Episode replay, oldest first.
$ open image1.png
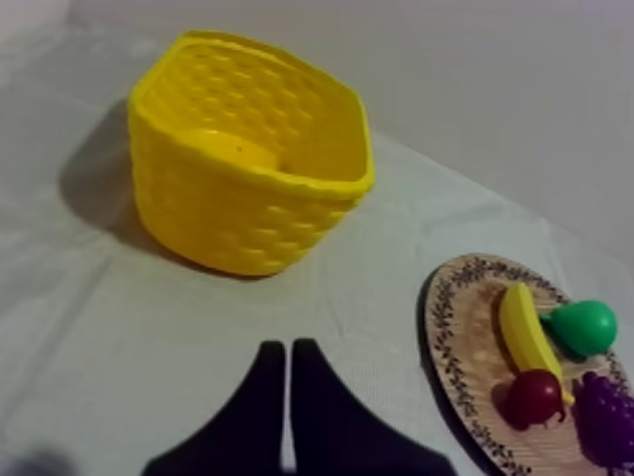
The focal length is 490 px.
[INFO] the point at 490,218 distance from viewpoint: 26.5 inches.
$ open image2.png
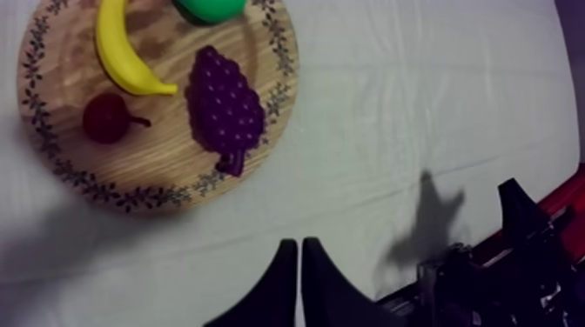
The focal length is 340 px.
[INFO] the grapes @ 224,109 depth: 13.2 inches.
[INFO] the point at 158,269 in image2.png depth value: 13.9 inches.
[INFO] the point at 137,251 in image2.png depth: 13.5 inches.
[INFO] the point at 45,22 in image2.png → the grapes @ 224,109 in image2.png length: 9.4 inches.
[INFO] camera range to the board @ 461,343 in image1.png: 17.2 inches.
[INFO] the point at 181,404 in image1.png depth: 11.7 inches.
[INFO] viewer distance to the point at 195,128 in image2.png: 14.5 inches.
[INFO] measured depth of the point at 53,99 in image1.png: 19.0 inches.
